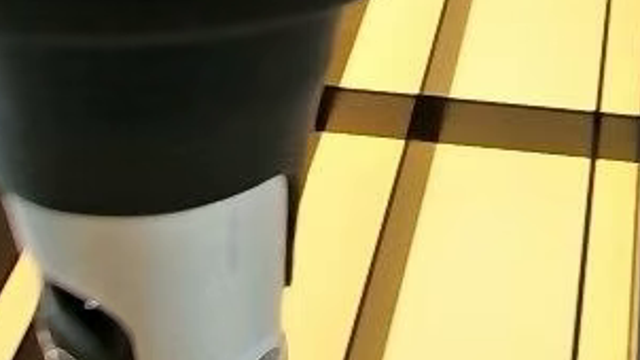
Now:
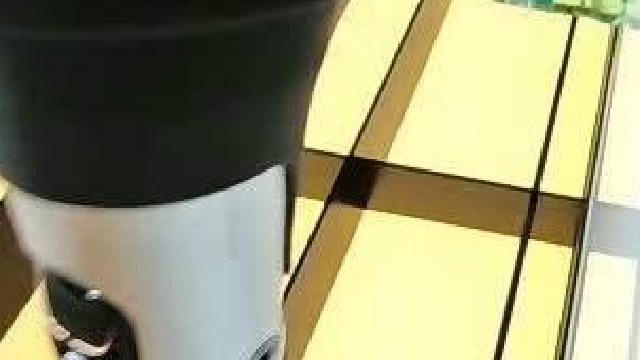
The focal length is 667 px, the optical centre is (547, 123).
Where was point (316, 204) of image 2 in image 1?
[395, 142]
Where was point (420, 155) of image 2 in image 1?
[482, 89]
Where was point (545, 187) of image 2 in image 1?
[606, 108]
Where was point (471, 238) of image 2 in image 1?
[543, 162]
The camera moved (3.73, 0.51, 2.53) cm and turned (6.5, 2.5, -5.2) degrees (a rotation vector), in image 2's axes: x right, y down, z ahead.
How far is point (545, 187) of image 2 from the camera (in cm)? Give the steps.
In image 1: (606, 108)
Lens distortion: small
Corrected for the turn = (606, 108) rotated by (-6.5, -2.5, 5.2) degrees = (575, 188)
Parallax in x = 575 - 545 = 30 px
Pixels from centre = 575 - 547 = 28 px
Depth = (focal length * move right - pixels from centre * move ahead) / parallax = (667 * 3.73 - 28 * 2.53) / 30 = (2487.91 - 70.84) / 30 = 2417.07 / 30 = 80.6 cm
